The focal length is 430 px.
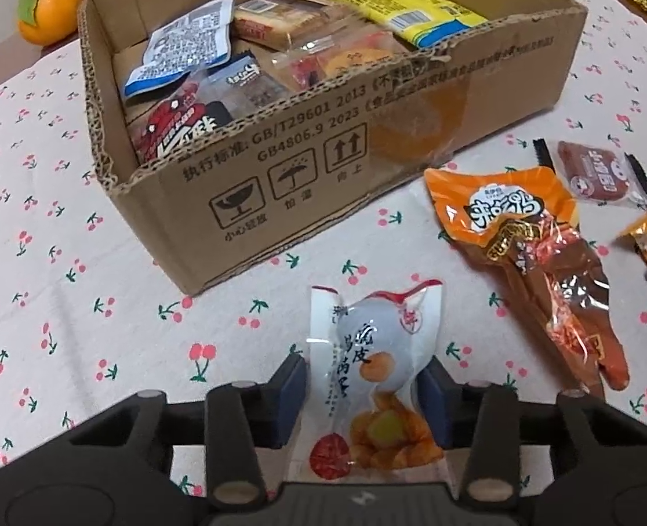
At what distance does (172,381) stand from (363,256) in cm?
10.1

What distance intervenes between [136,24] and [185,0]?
4.5 centimetres

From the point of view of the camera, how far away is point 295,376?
0.420 feet

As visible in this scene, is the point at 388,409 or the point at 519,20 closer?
the point at 388,409

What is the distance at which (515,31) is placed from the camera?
160 mm

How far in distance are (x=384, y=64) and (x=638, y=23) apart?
0.40 m

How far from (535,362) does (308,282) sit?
104mm

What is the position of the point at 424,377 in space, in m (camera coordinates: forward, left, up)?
(0.128, -0.031, -0.036)

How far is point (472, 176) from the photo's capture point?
0.687ft

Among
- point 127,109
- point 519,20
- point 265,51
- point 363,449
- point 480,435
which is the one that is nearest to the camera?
point 480,435

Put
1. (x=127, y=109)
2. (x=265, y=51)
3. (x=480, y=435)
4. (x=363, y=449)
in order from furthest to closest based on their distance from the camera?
(x=265, y=51) → (x=127, y=109) → (x=363, y=449) → (x=480, y=435)

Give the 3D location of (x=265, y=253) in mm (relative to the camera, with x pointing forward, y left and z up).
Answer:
(193, 26, 4)

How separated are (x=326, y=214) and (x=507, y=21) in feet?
0.40

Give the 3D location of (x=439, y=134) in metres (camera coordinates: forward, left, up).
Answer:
(0.194, -0.055, 0.062)

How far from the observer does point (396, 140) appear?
0.18 meters

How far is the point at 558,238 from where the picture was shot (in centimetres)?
16.6

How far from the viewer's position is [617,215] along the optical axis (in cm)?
19.6

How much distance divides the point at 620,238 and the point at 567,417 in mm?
159

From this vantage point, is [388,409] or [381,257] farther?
[381,257]

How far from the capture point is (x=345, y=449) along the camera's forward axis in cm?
13.1

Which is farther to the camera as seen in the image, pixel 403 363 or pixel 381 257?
pixel 381 257

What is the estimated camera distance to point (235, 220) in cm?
16.4

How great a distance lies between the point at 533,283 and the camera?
0.499 feet
